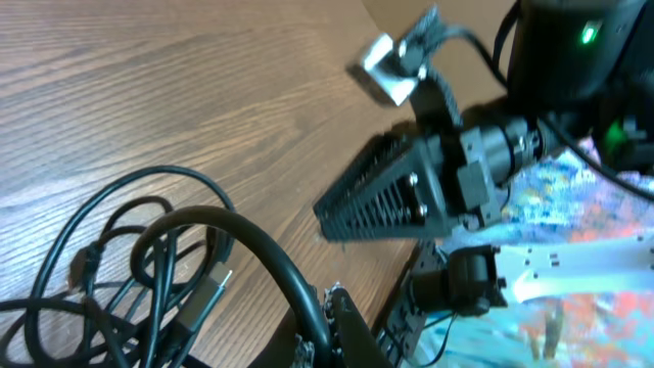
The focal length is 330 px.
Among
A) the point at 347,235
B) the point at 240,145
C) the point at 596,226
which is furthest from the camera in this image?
the point at 596,226

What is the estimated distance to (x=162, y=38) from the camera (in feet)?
1.39

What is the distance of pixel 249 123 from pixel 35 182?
251 millimetres

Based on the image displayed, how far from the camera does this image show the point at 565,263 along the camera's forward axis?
0.40 meters

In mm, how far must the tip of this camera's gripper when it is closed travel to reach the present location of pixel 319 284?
369

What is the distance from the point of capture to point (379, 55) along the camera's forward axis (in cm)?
19.8

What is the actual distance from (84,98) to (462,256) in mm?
491

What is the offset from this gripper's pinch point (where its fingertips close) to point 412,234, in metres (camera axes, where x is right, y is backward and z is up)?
(0.055, -0.116, 0.002)

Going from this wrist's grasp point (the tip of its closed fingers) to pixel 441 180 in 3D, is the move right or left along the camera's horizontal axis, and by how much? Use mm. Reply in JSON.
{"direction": "right", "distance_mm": 71}

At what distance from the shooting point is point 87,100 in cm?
33.1

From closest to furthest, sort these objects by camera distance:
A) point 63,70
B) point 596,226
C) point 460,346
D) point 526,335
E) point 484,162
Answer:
point 484,162 < point 63,70 < point 596,226 < point 526,335 < point 460,346

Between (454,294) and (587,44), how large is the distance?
35.4 cm

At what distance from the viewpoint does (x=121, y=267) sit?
29.9cm

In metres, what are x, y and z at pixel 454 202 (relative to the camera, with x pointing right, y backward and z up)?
(0.078, -0.206, -0.011)

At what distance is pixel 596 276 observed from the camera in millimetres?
378

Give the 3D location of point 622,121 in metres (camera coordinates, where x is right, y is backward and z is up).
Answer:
(0.185, -0.207, 0.040)

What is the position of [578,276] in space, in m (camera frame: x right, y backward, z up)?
(0.295, -0.386, -0.108)

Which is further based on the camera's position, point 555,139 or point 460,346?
point 460,346

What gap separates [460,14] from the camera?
82.9cm

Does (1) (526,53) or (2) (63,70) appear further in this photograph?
(2) (63,70)

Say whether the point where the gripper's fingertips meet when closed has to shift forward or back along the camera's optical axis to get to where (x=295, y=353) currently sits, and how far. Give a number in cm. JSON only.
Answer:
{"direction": "back", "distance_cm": 3.6}

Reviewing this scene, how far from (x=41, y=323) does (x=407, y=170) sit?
11.55 inches

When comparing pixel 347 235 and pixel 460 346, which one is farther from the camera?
pixel 460 346

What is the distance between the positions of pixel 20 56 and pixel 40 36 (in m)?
0.03

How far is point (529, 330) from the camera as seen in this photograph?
1164mm

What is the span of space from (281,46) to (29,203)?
17.44 inches

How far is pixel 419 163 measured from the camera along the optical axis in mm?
196
